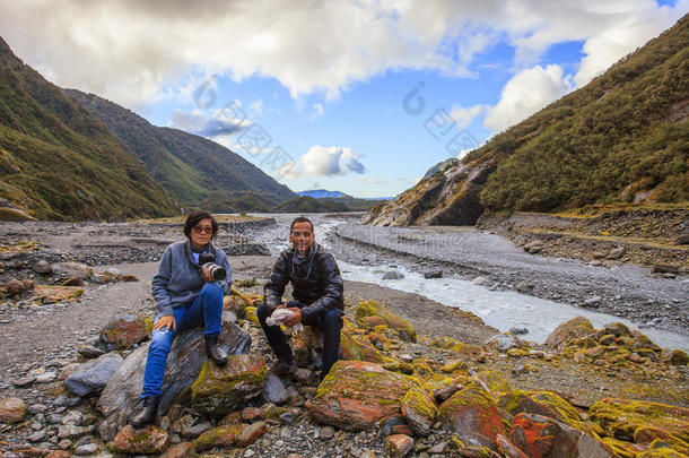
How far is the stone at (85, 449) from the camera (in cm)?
297.3
